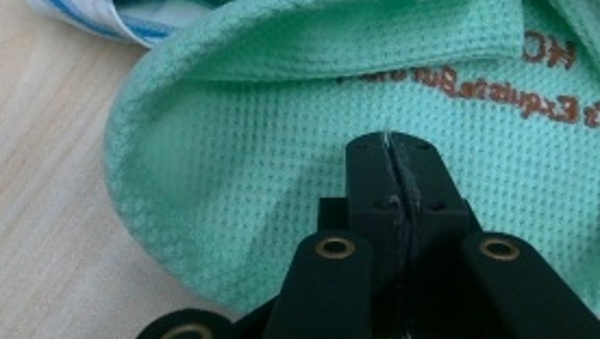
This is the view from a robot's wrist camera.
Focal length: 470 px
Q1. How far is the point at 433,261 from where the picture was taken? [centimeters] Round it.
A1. ~7 cm

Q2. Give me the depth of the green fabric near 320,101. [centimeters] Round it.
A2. ~10 cm

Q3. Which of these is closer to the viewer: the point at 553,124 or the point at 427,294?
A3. the point at 427,294

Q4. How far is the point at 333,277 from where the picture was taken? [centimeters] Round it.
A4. ~7 cm

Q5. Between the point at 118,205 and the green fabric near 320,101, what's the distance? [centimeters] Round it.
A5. ~4 cm

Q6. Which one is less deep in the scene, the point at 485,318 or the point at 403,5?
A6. the point at 485,318

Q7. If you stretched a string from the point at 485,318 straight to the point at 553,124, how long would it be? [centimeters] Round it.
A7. ~7 cm

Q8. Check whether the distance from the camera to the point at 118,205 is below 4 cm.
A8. no

